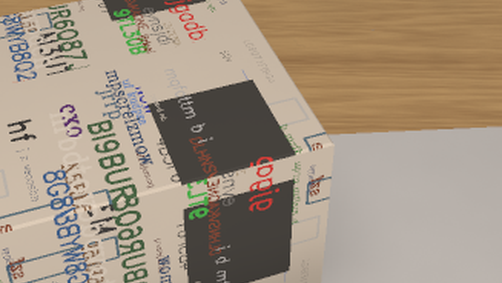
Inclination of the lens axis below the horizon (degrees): 44°
